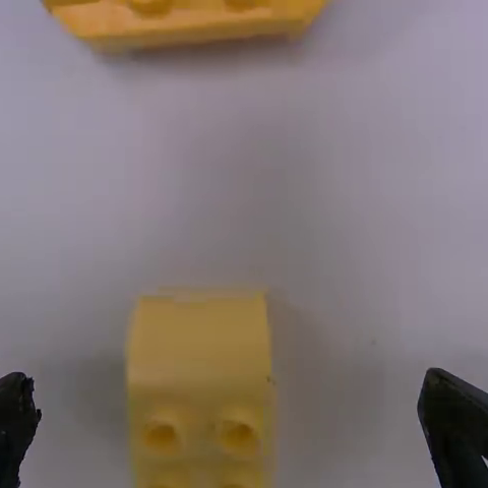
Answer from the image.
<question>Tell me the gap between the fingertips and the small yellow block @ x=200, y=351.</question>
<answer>around 2 centimeters</answer>
